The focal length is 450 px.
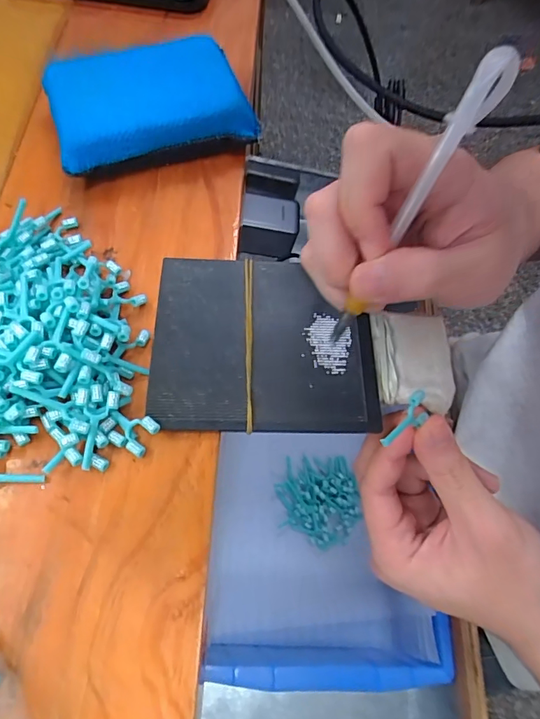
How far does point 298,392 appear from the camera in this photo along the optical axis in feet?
0.698

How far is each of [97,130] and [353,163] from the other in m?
0.155

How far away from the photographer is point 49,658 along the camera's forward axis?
0.167 metres

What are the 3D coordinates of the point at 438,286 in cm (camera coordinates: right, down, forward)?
(6.7, -2.9, 18.0)

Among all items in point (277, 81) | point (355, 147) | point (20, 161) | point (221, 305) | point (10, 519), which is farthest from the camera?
point (277, 81)

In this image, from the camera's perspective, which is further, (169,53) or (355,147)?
(169,53)

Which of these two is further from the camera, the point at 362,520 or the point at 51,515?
the point at 362,520

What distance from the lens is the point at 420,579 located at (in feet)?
0.702

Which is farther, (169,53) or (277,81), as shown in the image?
(277,81)

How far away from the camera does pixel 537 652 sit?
215 mm

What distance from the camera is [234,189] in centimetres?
26.8

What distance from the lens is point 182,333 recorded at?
0.222 metres

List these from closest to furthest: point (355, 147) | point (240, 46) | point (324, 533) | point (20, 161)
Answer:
point (355, 147) < point (20, 161) < point (240, 46) < point (324, 533)

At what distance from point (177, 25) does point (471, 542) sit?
15.47 inches

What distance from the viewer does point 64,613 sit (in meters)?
0.173

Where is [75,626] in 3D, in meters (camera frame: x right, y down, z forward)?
(-0.074, 0.101, 0.171)

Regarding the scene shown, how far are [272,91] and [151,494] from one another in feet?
5.906

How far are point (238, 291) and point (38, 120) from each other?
17.7cm

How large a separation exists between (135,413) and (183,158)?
0.526 ft

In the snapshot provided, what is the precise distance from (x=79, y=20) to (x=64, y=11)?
1.1 centimetres

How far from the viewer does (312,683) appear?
1.038 feet

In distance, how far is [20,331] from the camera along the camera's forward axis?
192 mm

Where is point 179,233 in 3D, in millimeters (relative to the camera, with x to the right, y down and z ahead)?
(-50, -70, 250)
